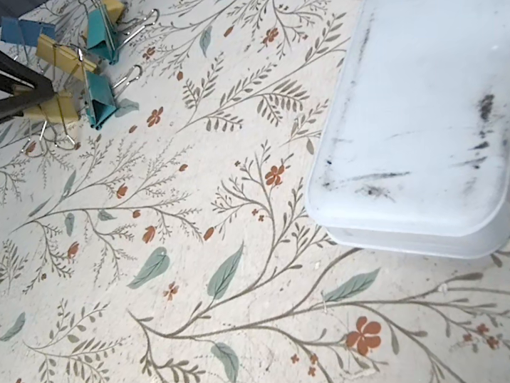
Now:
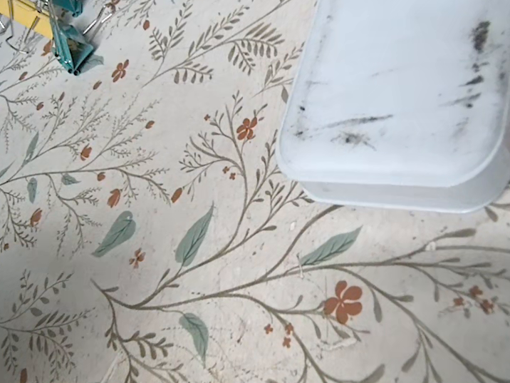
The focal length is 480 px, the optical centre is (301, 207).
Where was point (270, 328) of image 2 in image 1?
[296, 358]
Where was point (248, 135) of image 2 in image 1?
[276, 181]
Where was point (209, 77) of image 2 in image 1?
[239, 126]
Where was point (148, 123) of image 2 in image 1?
[181, 166]
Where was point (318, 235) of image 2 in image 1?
[340, 275]
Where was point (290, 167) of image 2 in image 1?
[318, 214]
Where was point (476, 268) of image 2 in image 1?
[483, 308]
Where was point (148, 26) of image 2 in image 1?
[182, 77]
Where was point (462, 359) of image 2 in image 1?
out of view
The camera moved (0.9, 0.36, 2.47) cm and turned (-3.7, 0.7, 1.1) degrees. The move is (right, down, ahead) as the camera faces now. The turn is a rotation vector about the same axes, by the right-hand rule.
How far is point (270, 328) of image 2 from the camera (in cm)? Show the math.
In image 1: (296, 358)
Lens distortion: small, but non-square pixels can throw off triangulation
Depth: about 19.8 cm
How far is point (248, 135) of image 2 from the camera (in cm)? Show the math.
In image 1: (276, 181)
Lens distortion: small
With the camera's turn undone = (276, 181) rotated by (3.7, -0.7, -1.1) degrees = (269, 150)
Disparity in x = 269 - 248 = 21 px
Pixels from centre = 269 - 301 = -32 px
Depth = (focal length * move right - pixels from centre * move ahead) / disparity = (480 * 0.9 - (-32) * 2.47) / 21 = (432 - (-79.04)) / 21 = 511.04 / 21 = 24.3 cm
